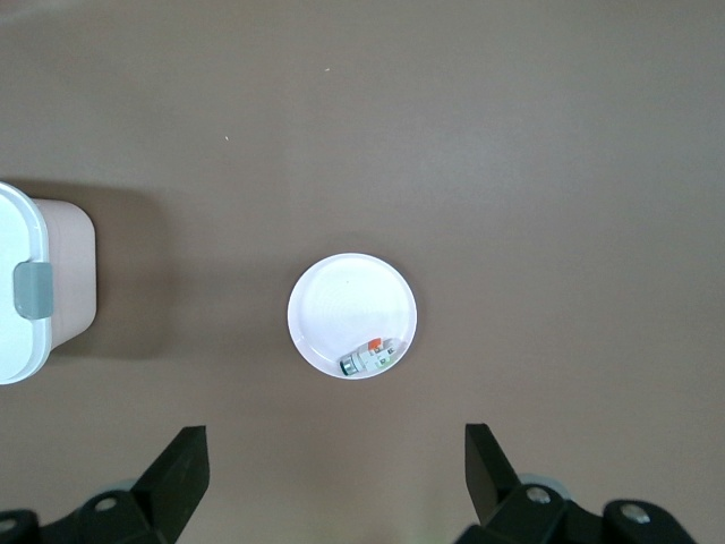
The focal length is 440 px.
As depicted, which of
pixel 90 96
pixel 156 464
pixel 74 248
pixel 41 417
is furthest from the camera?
pixel 41 417

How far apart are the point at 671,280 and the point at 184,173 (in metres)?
0.710

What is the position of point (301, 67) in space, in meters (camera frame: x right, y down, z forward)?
(-0.086, -0.281, 0.594)

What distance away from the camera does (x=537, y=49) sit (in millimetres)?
579

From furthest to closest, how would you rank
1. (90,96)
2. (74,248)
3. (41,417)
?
(41,417) > (90,96) > (74,248)

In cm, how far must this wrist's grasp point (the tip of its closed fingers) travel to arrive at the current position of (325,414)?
52.9

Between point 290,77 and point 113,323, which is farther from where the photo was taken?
point 113,323

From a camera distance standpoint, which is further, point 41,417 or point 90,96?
point 41,417

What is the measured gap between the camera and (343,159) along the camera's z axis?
610 millimetres

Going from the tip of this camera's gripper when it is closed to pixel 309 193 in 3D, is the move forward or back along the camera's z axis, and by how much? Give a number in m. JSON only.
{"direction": "forward", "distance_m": 0.455}

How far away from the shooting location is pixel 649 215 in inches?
23.89

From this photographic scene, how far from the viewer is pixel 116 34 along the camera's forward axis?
596 millimetres

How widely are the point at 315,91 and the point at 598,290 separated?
19.20 inches

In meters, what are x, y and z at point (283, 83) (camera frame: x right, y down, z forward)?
(-0.111, -0.261, 0.598)

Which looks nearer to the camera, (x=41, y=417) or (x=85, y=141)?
(x=85, y=141)

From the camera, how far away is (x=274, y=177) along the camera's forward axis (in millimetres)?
617

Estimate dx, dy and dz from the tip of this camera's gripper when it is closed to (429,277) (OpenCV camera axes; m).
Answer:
(0.104, -0.055, 0.467)

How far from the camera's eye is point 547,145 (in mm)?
598

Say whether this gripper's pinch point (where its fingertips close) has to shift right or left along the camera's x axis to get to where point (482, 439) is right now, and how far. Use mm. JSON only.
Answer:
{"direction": "right", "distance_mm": 47}

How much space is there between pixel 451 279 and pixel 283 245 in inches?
9.67

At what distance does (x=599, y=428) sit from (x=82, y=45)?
3.040 ft

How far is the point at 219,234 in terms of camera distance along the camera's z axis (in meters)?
0.632

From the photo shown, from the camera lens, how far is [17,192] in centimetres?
48.5

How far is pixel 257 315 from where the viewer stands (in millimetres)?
648

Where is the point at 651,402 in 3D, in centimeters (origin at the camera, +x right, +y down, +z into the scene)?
(42.7, 19.2, 64.7)

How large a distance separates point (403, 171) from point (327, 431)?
1.324ft

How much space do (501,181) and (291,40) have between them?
345mm
